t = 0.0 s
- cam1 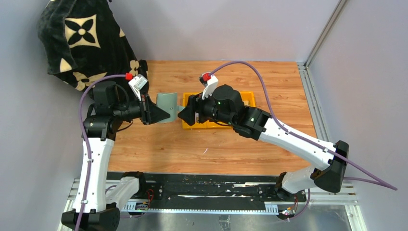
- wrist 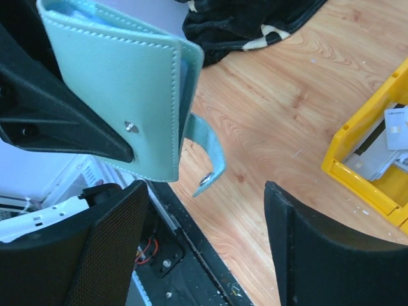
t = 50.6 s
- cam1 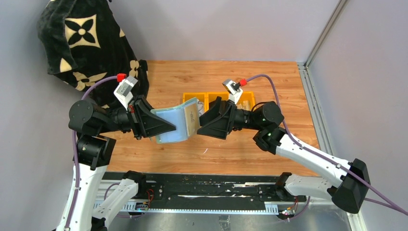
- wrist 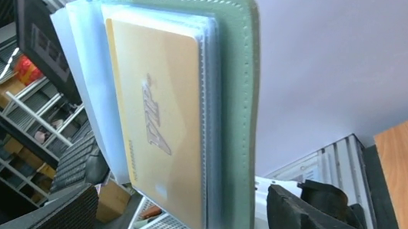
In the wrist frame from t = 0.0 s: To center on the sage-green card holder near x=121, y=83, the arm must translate left.
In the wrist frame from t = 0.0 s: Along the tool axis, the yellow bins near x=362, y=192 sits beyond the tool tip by eleven centimetres.
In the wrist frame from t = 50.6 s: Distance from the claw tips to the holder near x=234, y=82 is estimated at six centimetres.
